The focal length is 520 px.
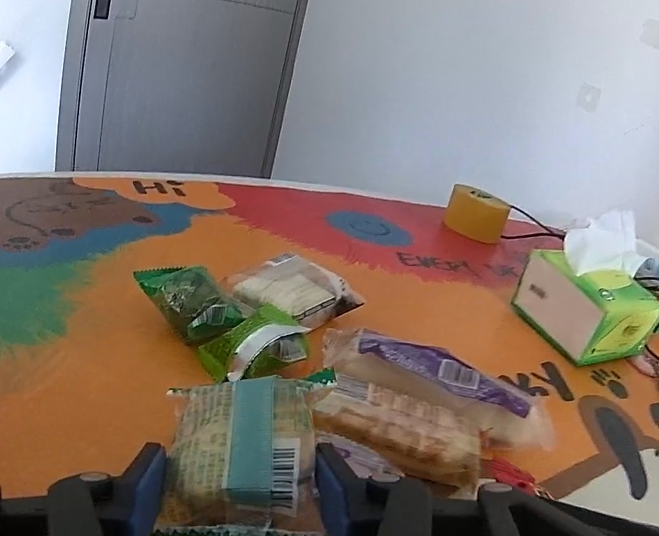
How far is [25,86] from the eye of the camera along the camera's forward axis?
1.469 meters

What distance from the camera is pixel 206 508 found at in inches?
4.73

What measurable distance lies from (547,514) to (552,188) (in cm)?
98.0

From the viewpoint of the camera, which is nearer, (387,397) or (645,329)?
(387,397)

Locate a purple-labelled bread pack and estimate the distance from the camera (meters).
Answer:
(437, 379), 0.256 meters

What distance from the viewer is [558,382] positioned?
352 millimetres

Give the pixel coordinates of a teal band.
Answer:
(240,450)

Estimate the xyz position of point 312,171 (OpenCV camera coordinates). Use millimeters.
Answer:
(-52, -337, 1793)

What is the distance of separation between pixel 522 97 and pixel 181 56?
1.233 meters

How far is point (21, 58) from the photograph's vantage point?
1420 mm

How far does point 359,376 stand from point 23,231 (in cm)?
27.6

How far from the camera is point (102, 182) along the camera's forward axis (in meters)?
0.472

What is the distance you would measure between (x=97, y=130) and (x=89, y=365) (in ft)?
5.586

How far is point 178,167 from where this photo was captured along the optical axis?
6.261 feet

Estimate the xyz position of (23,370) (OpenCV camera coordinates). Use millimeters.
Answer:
(-147, 47, 215)

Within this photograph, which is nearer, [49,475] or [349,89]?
[49,475]

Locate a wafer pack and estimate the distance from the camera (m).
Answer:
(399, 428), 0.220 m

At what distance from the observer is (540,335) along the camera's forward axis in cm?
41.4

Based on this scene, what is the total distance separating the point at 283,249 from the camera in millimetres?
425

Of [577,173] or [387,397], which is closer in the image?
[387,397]
